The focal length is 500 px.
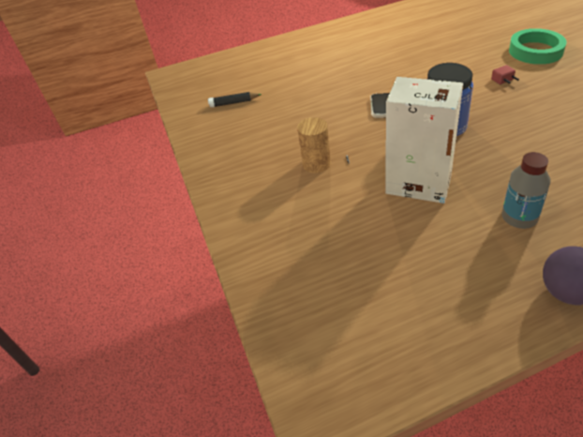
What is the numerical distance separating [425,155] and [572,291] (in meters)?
0.24

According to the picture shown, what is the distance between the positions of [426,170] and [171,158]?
1.43m

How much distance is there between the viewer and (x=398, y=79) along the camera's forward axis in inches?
25.76

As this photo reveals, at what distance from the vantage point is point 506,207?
658 mm

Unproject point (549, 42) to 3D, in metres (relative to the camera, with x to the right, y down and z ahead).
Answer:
(0.521, -0.355, 0.970)

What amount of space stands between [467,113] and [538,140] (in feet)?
0.40

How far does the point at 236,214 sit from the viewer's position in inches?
29.45

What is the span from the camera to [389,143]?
2.195 feet

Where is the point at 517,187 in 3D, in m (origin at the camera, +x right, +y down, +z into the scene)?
(0.287, -0.040, 0.619)

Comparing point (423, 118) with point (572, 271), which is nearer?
point (572, 271)

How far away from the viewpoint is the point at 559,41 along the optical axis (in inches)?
36.88

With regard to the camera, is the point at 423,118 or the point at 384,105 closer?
the point at 423,118

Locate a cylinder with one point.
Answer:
(314, 144)

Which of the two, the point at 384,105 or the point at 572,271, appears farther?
the point at 384,105

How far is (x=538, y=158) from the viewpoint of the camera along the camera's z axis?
604 millimetres

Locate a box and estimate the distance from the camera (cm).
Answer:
(421, 137), 64.2 cm

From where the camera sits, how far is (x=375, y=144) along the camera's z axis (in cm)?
82.1

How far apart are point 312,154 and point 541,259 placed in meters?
0.35

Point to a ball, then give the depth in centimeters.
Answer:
(575, 275), 53.2 centimeters

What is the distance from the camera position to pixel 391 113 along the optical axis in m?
0.63
